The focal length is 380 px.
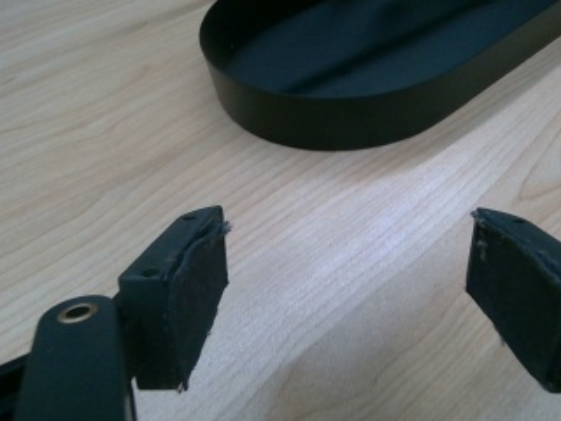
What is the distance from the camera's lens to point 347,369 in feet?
0.394

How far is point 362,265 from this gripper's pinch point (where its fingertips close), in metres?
0.034

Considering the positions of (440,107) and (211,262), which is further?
(440,107)

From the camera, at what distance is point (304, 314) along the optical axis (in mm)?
134

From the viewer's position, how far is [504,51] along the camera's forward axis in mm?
177

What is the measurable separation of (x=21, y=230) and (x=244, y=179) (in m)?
0.102

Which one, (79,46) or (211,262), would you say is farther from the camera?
(79,46)

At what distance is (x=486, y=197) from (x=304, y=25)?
17.2cm

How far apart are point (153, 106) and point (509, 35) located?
0.190m

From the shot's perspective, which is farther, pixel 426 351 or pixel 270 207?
pixel 270 207

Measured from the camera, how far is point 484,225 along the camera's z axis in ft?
0.281

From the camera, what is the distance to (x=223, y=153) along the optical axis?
0.630 feet

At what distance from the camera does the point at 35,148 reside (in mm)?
217

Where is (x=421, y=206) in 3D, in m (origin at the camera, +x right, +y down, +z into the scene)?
(0.059, -0.002, 0.154)

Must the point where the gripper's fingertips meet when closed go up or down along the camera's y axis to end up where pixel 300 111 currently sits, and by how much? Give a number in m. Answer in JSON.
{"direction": "up", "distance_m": 0.051}

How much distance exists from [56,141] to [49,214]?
5.5 centimetres

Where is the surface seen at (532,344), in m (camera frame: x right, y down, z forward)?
(0.049, 0.026, 0.070)

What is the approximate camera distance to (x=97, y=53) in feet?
0.903

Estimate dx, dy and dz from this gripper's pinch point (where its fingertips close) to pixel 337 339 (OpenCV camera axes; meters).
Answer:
(0.000, 0.036, 0.014)

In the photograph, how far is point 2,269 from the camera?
6.61 inches

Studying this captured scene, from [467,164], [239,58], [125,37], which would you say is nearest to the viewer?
[467,164]

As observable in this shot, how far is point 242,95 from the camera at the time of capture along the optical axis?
0.177 meters

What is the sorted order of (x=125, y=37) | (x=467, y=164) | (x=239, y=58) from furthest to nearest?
(x=125, y=37) → (x=239, y=58) → (x=467, y=164)

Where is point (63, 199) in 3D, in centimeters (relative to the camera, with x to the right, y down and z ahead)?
(-10.2, -0.5, 18.9)

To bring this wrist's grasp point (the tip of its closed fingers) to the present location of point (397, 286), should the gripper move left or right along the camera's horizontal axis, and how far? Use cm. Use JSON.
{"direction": "right", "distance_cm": 2.3}

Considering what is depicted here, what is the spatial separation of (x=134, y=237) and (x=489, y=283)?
138mm

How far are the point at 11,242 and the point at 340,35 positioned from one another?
0.211 meters
